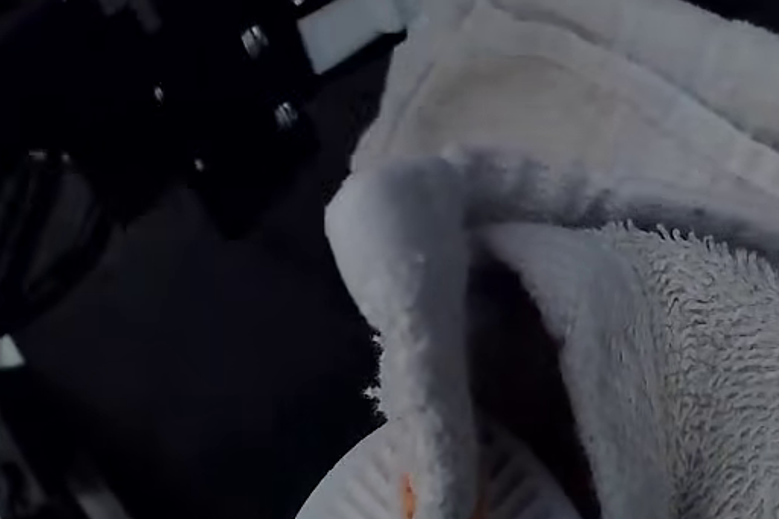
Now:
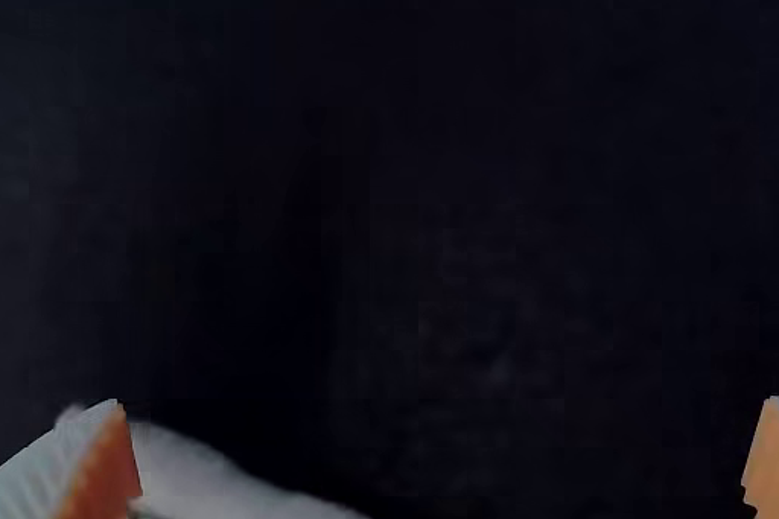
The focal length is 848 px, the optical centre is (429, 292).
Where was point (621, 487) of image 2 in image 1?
out of view
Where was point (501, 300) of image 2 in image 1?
out of view
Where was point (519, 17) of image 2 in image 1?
out of view
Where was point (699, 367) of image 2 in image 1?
out of view
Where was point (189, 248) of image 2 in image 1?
out of view
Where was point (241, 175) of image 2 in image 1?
out of view
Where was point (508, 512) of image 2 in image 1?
out of view
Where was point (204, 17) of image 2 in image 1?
out of view
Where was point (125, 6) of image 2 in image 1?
out of view
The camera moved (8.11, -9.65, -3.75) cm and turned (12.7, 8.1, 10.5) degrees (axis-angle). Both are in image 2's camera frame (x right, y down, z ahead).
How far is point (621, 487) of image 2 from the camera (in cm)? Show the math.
Same point in image 1: out of view, so can't triangulate
Depth by eye: about 21.1 cm
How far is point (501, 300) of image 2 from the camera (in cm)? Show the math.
Same point in image 1: out of view, so can't triangulate
Depth by eye: about 22.6 cm
